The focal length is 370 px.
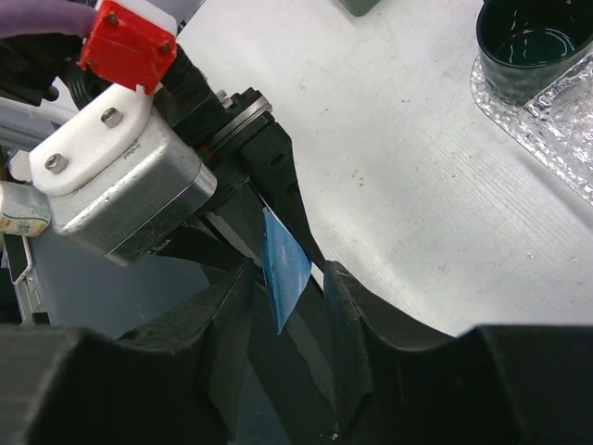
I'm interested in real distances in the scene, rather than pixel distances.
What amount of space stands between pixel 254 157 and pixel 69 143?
0.071 meters

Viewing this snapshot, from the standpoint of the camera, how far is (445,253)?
0.375 meters

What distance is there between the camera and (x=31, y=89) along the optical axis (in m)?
0.201

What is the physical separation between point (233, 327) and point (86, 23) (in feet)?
0.280

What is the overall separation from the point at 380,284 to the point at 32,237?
759mm

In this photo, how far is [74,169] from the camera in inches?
3.77

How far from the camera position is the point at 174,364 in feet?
0.172

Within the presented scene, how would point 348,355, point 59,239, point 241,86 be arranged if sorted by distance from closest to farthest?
point 348,355
point 241,86
point 59,239

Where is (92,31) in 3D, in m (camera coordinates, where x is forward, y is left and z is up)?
(0.085, 0.048, 0.045)

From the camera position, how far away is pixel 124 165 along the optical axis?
0.307 feet

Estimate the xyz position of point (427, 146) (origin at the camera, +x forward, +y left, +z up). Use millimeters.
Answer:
(401, -147, 82)

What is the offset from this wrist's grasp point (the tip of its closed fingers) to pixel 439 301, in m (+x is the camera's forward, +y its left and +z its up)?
(0.221, -0.151, -0.063)

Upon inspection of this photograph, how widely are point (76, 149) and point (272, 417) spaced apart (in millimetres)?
430

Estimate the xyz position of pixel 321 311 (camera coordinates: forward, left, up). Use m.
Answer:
(0.430, -0.032, -0.106)

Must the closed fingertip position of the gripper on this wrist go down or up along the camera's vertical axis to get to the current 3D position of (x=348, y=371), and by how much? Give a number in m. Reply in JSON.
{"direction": "down", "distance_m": 0.018}

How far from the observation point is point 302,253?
21.2cm

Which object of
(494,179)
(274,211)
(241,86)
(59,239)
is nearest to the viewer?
(274,211)

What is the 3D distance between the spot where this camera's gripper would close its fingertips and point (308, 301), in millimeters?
302

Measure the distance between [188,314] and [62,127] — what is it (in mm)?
73

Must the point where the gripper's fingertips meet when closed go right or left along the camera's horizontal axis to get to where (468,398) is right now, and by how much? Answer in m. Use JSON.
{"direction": "right", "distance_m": 0.021}

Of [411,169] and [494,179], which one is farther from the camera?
[411,169]

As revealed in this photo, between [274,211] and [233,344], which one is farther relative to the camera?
[274,211]

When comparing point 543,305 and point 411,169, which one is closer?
point 543,305

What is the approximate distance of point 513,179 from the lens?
354mm

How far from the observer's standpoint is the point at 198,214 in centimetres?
16.7

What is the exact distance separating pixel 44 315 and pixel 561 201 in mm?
851

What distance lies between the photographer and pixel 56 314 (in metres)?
0.696
